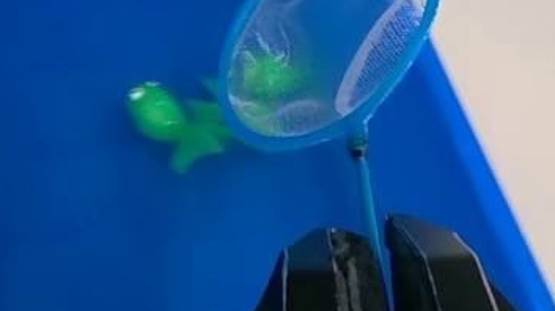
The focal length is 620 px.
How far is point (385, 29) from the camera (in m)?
0.165
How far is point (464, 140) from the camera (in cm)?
19.5
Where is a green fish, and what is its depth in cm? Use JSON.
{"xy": [202, 134], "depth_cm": 21.6}
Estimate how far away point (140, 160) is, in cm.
20.7
